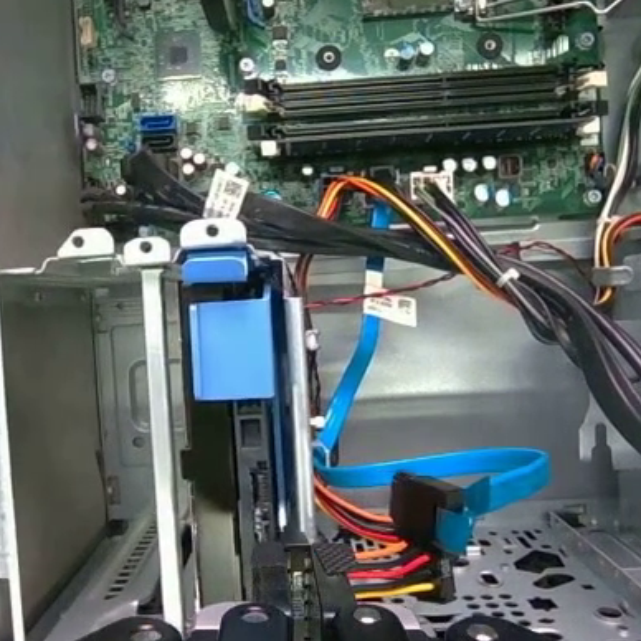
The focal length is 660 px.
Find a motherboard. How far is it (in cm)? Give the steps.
Pixel: (291, 53)
Endpoints: (80, 67), (600, 67)
Span in the image = 600 − 80 = 520 px
Real span ≈ 24.1 cm
Distance from the camera = focal length × real span ÷ span in the image = 660 × 24.1 ÷ 520 = 30.6 cm
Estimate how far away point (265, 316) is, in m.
0.173
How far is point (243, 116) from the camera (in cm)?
31.0
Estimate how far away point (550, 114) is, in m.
0.297
